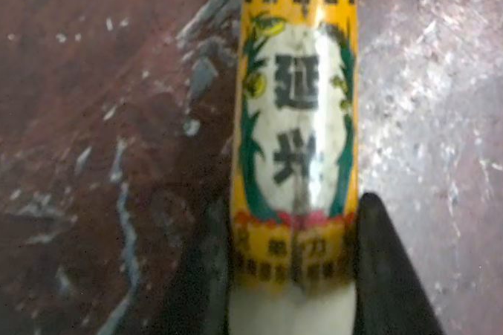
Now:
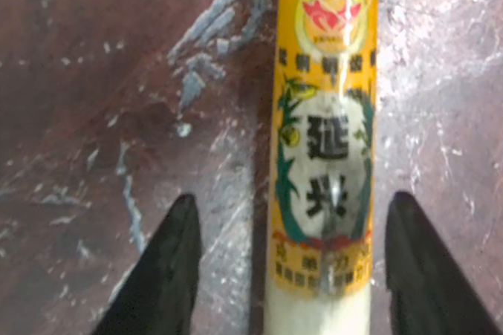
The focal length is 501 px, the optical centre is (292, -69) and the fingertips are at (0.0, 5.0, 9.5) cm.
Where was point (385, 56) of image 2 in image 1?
[415, 48]
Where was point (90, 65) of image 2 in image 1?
[88, 44]
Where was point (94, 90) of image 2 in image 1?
[91, 74]
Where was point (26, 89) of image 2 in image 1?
[13, 69]
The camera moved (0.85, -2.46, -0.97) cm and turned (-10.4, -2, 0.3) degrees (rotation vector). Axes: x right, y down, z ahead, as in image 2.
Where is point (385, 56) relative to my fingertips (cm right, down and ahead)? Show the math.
Same point in image 1: (415, 48)
Lens distortion: small
Without the rotation = (415, 48) rotated by (10.4, 2, -0.3) degrees = (431, -45)
Parallax in y = -45 − 56 = -101 px
Pixels from centre = -45 − (-69) = 24 px
Depth = (focal length × move down − pixels from centre × move ahead) ÷ parallax = (501 × (-2.46) − 24 × (-0.97)) ÷ (-101) = (-1232.46 − (-23.28)) ÷ (-101) = -1209.18 ÷ (-101) = 12.0 cm
Right of the camera ≈ 2.2 cm
Down from the camera ≈ 2.8 cm
Offset = (right, down, depth) − fingertips = (2.2, 2.8, 12.0) − (0.0, 5.0, 9.5) = (2.2, -2.2, 2.5) cm
If I closed now, would that point be between the fingertips? no
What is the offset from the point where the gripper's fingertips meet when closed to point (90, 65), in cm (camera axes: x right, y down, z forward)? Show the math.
Same point in image 1: (88, 44)
Lens distortion: small
Without the rotation = (88, 44) rotated by (10.4, 2, -0.3) degrees = (113, -49)
Parallax in y = -49 − 65 = -114 px
Pixels from centre = -49 − (-69) = 20 px
Depth = (focal length × move down − pixels from centre × move ahead) ÷ parallax = (501 × (-2.46) − 20 × (-0.97)) ÷ (-114) = (-1232.46 − (-19.4)) ÷ (-114) = -1213.06 ÷ (-114) = 10.6 cm
Right of the camera = (x − centre x) × depth ÷ focal length = (90 − 292) × 10.6 ÷ 501 = -4.3 cm
Down from the camera = (y − centre y) × depth ÷ focal length = (65 − (-69)) × 10.6 ÷ 501 = 2.8 cm
Offset = (right, down, depth) − fingertips = (-4.3, 2.8, 10.6) − (0.0, 5.0, 9.5) = (-4.3, -2.2, 1.1) cm
If I closed now, would that point be between the fingertips? no
